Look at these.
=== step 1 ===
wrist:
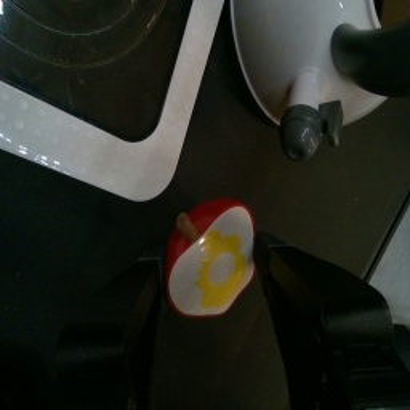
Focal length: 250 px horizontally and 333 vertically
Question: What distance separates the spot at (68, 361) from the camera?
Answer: 0.069 metres

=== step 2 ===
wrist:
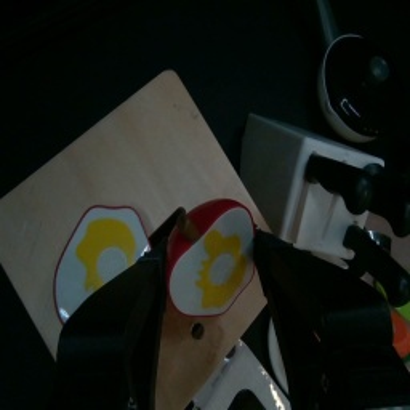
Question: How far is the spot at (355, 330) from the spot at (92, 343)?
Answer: 0.075 metres

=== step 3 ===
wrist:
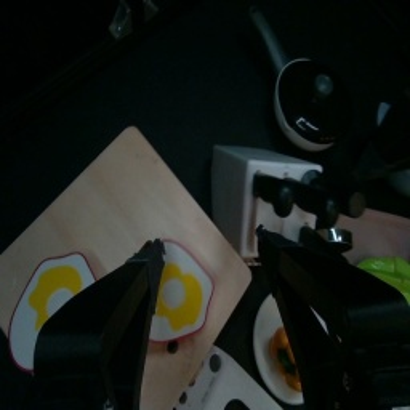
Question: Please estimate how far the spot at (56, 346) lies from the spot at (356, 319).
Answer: 0.085 metres

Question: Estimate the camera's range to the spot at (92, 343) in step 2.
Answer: 0.070 metres

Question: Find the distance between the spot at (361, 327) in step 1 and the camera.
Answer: 0.072 metres

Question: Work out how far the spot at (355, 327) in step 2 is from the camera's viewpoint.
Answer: 0.072 metres

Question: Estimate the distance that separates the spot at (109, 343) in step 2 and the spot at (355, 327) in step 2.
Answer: 0.070 metres

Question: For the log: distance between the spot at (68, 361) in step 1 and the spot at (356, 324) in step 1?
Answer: 0.082 metres

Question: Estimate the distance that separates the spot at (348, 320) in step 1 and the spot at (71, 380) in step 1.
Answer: 0.080 metres

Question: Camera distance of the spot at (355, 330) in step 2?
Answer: 0.072 metres

